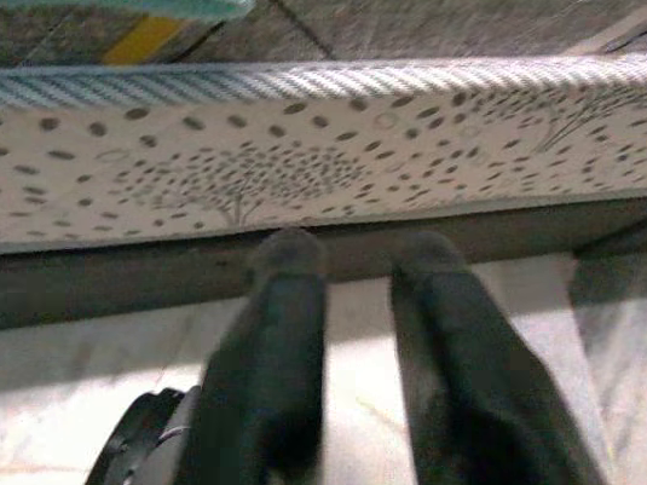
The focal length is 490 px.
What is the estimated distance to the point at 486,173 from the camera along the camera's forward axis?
0.842 ft

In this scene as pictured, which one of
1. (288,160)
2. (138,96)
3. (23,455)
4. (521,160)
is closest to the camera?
(138,96)

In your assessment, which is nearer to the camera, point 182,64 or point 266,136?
point 182,64

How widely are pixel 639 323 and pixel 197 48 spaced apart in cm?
64.6

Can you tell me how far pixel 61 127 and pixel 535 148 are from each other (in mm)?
203

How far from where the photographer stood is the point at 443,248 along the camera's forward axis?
0.291 feet

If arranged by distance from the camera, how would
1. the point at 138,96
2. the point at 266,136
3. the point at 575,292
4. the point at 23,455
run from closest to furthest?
the point at 138,96, the point at 266,136, the point at 23,455, the point at 575,292

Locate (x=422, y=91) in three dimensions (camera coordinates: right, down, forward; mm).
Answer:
(34, -52, 167)

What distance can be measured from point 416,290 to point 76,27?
11.5 centimetres

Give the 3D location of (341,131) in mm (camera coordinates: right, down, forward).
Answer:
(7, -43, 187)

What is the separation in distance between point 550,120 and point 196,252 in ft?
0.69

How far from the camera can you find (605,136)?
23.9cm

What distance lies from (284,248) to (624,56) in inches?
6.61

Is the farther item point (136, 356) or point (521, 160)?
point (136, 356)

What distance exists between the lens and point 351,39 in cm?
14.9

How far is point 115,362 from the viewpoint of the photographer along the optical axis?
47.5 cm

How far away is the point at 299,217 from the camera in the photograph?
0.914 feet

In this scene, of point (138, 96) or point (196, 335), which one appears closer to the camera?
point (138, 96)

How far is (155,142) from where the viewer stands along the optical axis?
0.576 ft

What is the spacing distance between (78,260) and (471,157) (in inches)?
8.97

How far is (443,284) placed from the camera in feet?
0.24

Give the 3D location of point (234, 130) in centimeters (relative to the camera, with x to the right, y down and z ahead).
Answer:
(-3.2, -4.0, 17.4)

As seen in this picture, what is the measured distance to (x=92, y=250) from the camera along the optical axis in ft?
0.94
